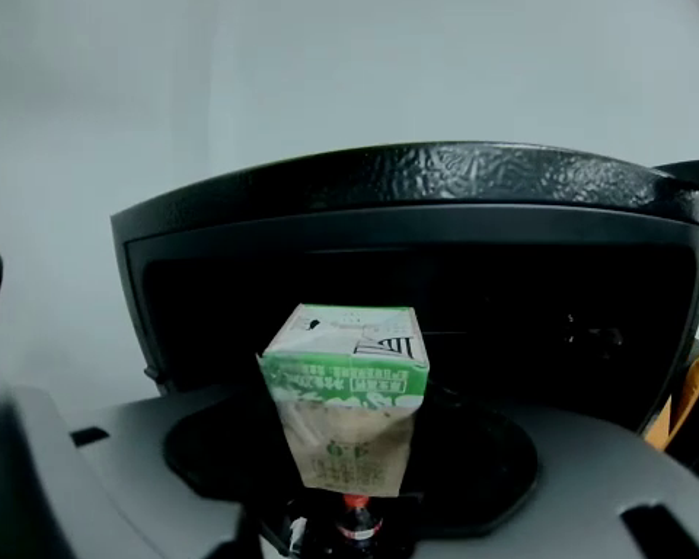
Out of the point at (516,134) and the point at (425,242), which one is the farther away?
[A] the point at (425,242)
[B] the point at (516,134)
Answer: B
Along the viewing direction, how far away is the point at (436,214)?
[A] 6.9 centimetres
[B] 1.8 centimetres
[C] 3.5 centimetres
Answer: A
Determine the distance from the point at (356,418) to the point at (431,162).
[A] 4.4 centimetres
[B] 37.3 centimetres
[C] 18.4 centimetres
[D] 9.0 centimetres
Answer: D
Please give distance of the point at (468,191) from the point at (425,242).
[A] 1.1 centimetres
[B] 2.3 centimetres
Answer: B
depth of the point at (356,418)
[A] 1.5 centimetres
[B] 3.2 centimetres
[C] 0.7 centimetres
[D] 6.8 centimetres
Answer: D
